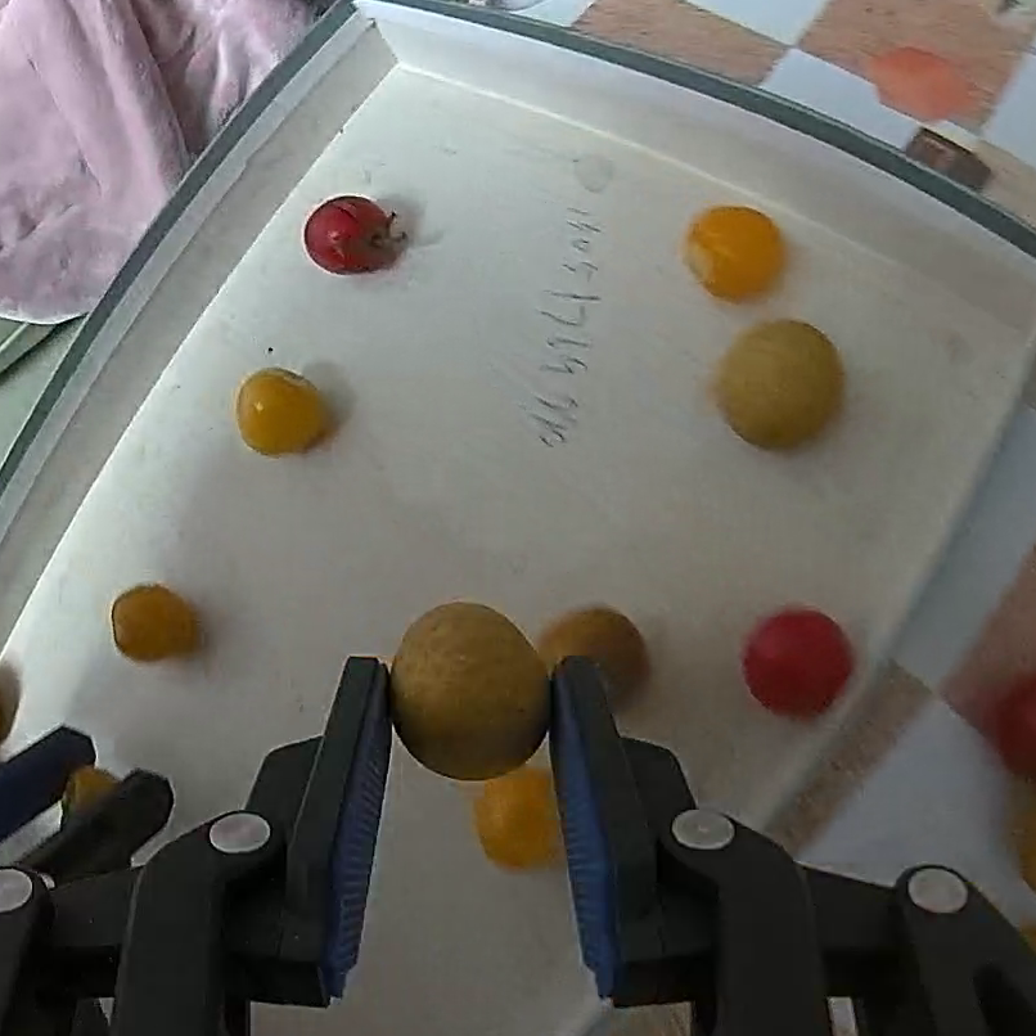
Comparing the round brownish-yellow fruit at [467, 671] and the white tray at [531, 450], the more distant object is the white tray.
Measured across, the round brownish-yellow fruit at [467, 671] comes to 2.2 cm.
The distance of the round brownish-yellow fruit at [467, 671] from the white tray at [531, 450] is about 8.1 cm.
